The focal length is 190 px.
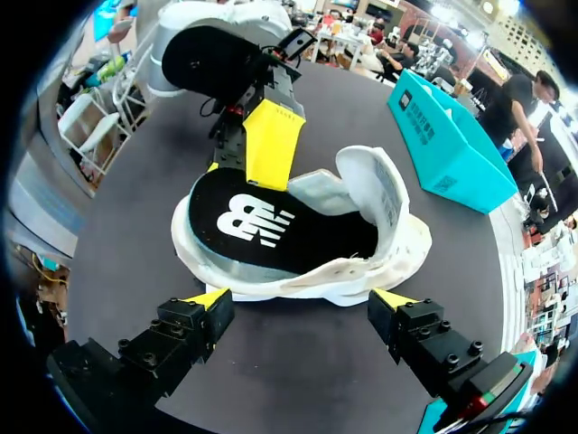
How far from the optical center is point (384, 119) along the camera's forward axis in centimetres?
41.7

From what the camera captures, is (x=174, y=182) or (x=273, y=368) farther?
(x=174, y=182)

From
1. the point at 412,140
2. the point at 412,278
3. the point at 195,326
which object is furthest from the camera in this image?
the point at 412,140

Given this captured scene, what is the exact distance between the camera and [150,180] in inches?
9.17

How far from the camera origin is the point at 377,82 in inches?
22.61

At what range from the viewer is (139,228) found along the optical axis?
199 mm

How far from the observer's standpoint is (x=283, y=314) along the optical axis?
195 millimetres

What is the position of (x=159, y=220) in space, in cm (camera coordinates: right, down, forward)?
(-19.8, -0.3, 21.1)

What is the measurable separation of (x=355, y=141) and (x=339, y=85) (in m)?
0.292

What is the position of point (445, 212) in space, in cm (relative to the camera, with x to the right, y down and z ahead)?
(30.0, -2.2, 31.4)

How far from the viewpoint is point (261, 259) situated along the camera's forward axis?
5.11 inches

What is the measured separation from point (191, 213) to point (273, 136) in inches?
2.57

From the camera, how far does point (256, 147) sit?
91 mm

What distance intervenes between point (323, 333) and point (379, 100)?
24.61 inches

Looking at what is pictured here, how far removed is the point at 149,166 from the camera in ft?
0.796

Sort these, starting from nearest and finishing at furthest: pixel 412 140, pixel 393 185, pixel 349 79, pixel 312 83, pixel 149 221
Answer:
pixel 393 185 < pixel 149 221 < pixel 412 140 < pixel 312 83 < pixel 349 79

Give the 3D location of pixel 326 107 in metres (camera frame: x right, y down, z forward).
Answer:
(0.058, -0.271, 0.388)

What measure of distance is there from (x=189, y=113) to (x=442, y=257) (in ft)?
1.903

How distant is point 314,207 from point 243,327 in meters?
0.151

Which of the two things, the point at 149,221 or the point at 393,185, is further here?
the point at 149,221

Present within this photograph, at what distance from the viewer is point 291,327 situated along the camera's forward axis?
19.0 cm

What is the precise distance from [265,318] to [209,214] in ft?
0.458

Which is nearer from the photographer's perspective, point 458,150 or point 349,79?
point 458,150
